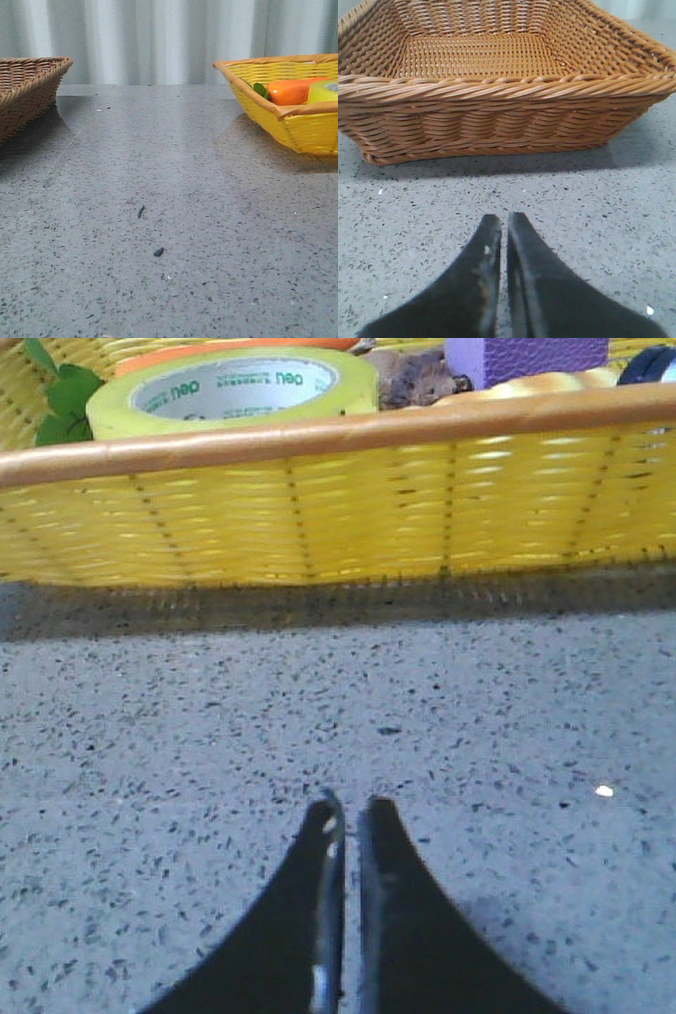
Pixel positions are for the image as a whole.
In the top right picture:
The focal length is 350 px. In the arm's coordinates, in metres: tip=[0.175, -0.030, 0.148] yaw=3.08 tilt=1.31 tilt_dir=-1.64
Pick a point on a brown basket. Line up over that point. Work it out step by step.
Brown basket: pixel (481, 127)
Going straight down, the gripper lands at: (494, 325)
Offset right in the image ≈ -0.011 m
Offset up in the image ≈ 0.110 m
Image right, in the arm's axes = (cos(yaw), sin(yaw)) = (cos(3.08), sin(3.08)) = (-0.998, 0.062)
Image up, in the arm's axes = (-sin(yaw), cos(yaw)) = (-0.062, -0.998)
Move = offset right × image right + offset up × image up = -0.011 × (-0.998, 0.062) + 0.110 × (-0.062, -0.998) = (0.004, -0.110) m
New position = tip + move = (0.175, -0.030) + (0.004, -0.110) = (0.179, -0.140) m
Length of the move = √(0.004² + (-0.110)²) = 0.110 m
Lined up already (within 0.02 m)? 0.110 ≥ 0.02, so no
